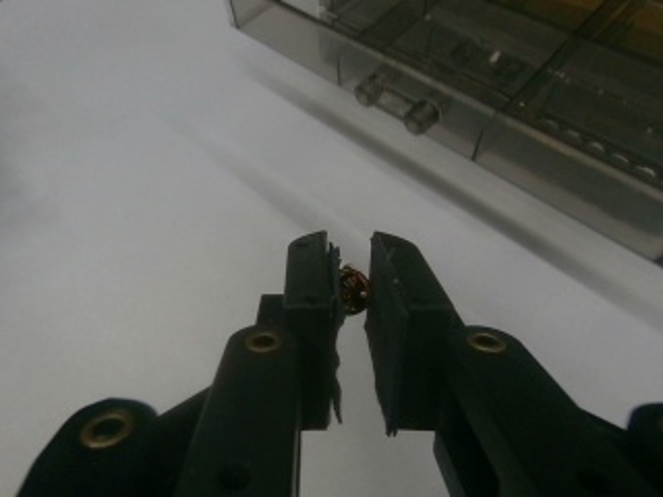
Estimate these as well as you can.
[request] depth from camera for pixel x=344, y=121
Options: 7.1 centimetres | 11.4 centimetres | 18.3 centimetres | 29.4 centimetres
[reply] 29.4 centimetres
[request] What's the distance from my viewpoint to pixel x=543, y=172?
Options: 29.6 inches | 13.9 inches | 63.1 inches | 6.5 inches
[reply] 6.5 inches
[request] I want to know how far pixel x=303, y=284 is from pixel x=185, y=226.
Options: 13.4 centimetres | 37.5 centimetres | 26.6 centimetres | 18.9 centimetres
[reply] 18.9 centimetres
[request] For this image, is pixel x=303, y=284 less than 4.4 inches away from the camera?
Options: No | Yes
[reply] Yes
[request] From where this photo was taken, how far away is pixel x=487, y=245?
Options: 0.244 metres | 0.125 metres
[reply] 0.244 metres
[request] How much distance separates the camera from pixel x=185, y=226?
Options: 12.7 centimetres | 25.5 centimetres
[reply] 25.5 centimetres
